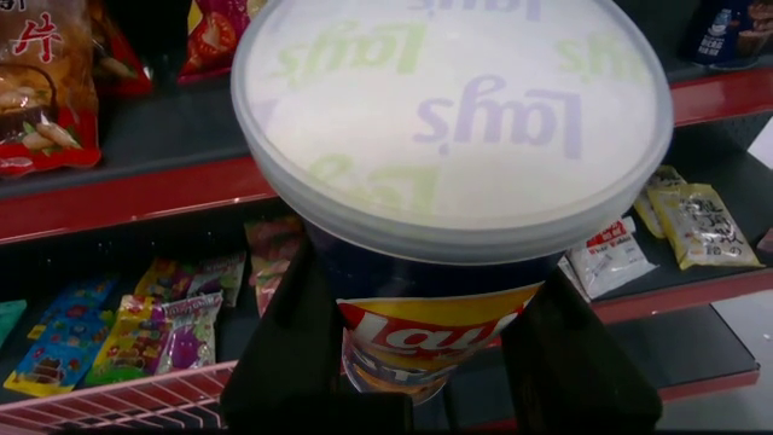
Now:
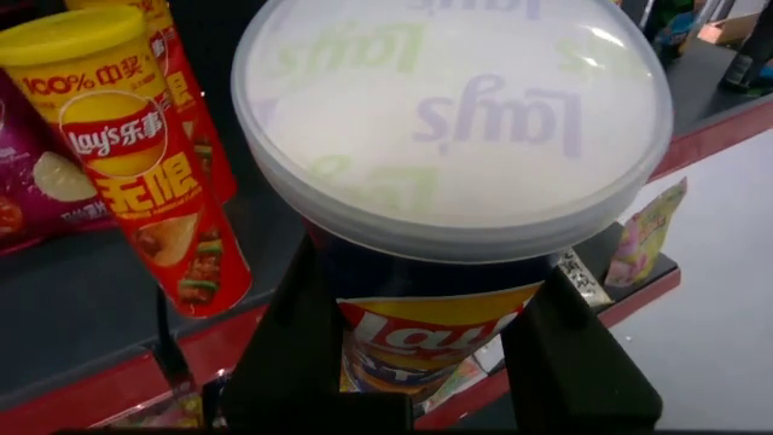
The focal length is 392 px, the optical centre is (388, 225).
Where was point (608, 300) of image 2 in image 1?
[756, 262]
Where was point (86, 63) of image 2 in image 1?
out of view
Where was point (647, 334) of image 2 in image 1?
out of view
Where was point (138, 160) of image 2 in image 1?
out of view
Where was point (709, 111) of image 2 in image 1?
out of view
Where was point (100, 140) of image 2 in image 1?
out of view
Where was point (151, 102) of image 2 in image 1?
out of view
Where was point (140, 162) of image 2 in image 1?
out of view
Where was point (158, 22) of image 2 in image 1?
out of view
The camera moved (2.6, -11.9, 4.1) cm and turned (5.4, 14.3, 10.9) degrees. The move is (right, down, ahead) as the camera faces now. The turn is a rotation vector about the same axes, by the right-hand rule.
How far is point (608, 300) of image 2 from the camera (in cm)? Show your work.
Match in image 1: (756, 262)
Lens distortion: small
Without the rotation = (756, 262) rotated by (-5.4, -14.3, -10.9) degrees = (609, 239)
Disparity in y = 239 − 300 = -61 px
Pixels from centre = 239 − 225 = 14 px
Depth = (focal length × move down − pixels from centre × move ahead) ÷ disparity = (392 × (-11.9) − 14 × 4.1) ÷ (-61) = (-4664.8 − 57.4) ÷ (-61) = -4722.2 ÷ (-61) = 77.4 cm
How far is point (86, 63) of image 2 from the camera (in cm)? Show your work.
Match in image 1: out of view, so can't triangulate
Depth ≈ 17.5 cm
